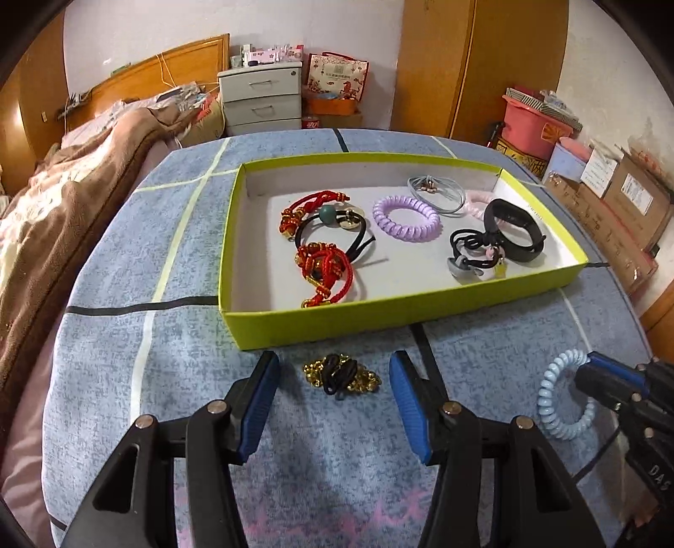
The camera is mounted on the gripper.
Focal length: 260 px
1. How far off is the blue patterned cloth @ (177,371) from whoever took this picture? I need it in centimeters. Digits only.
11.3
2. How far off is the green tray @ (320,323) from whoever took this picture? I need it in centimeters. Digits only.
11.2
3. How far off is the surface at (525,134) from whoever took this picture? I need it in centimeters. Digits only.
66.5
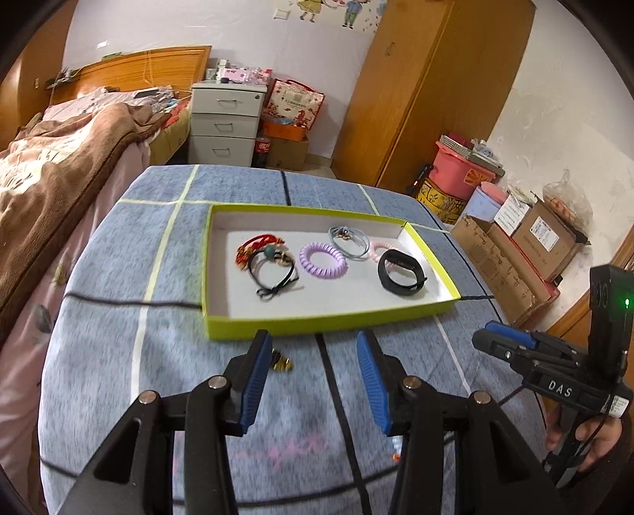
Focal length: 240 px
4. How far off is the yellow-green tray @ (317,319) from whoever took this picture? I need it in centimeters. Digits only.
18.8
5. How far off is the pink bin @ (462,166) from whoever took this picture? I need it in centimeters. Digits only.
87.2
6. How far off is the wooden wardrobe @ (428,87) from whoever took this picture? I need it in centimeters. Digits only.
75.3
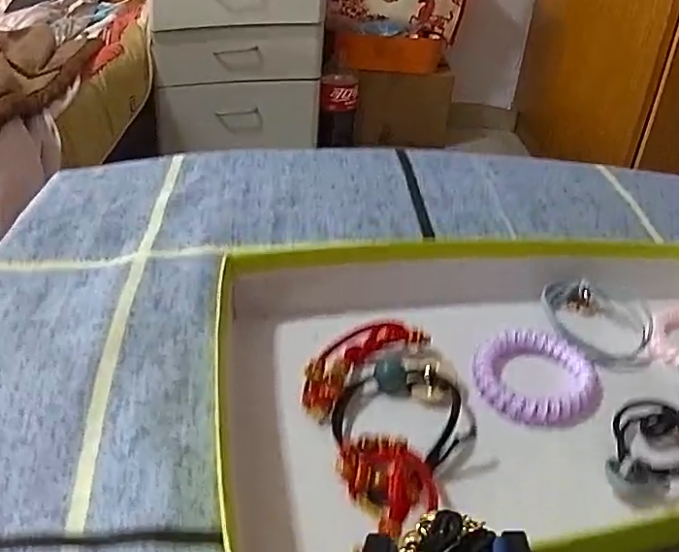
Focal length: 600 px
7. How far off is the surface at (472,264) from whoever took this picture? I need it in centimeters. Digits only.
27.3
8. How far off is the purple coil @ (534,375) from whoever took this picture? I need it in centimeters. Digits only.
24.0
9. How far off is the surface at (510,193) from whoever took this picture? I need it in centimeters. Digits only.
37.7
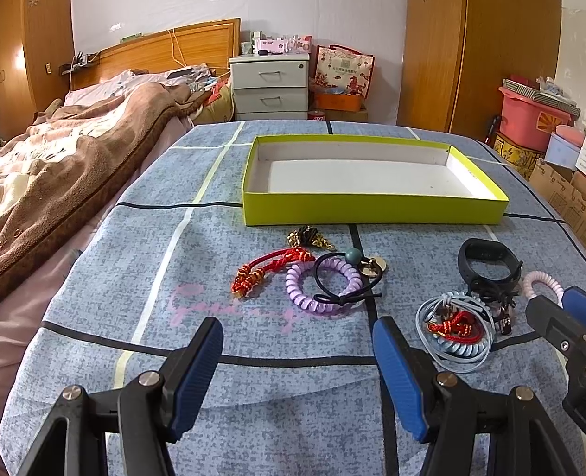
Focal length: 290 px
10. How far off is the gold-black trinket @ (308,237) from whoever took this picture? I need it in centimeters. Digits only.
22.9
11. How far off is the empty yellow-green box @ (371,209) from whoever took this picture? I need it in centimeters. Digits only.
24.4
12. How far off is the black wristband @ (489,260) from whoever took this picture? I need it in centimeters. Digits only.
21.7
